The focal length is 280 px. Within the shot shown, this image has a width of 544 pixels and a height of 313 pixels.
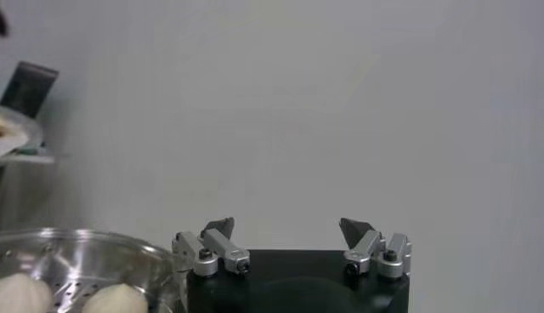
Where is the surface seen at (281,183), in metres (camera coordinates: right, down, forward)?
(0.013, 0.046, 0.558)

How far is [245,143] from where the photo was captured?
2.020ft

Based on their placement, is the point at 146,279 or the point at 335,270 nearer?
the point at 335,270

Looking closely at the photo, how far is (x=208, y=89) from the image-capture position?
69.1cm

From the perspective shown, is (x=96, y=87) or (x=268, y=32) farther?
(x=96, y=87)

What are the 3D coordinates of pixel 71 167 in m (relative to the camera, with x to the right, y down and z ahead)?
(-0.712, 0.026, 0.978)

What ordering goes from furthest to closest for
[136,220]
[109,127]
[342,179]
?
1. [109,127]
2. [136,220]
3. [342,179]

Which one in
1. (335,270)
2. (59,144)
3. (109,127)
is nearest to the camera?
(335,270)

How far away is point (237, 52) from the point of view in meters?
0.654

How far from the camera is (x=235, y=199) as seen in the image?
2.010 ft

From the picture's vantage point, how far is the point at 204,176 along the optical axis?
66.7 centimetres

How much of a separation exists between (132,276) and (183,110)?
17.34 inches

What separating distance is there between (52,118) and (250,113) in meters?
0.938

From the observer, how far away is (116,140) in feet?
2.844

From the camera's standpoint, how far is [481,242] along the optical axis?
0.413 m

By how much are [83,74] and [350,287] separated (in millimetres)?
1197

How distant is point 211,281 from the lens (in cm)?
13.8

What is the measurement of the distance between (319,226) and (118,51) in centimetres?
86.3

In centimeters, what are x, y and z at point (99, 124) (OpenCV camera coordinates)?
(-58.3, -11.6, 92.6)

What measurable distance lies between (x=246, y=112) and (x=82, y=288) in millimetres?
419

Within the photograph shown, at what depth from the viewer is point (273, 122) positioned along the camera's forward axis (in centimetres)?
58.1

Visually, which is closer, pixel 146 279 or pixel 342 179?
pixel 146 279

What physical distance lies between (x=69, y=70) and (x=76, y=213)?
1.793ft
